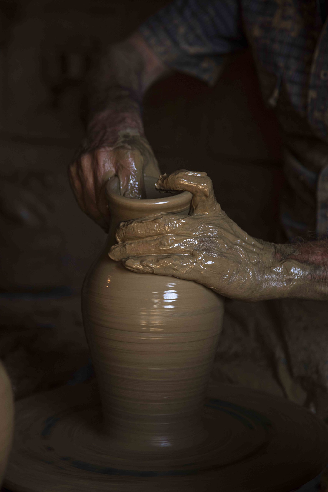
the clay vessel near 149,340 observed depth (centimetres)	86.0
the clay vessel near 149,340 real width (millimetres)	144
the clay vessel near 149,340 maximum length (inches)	11.8
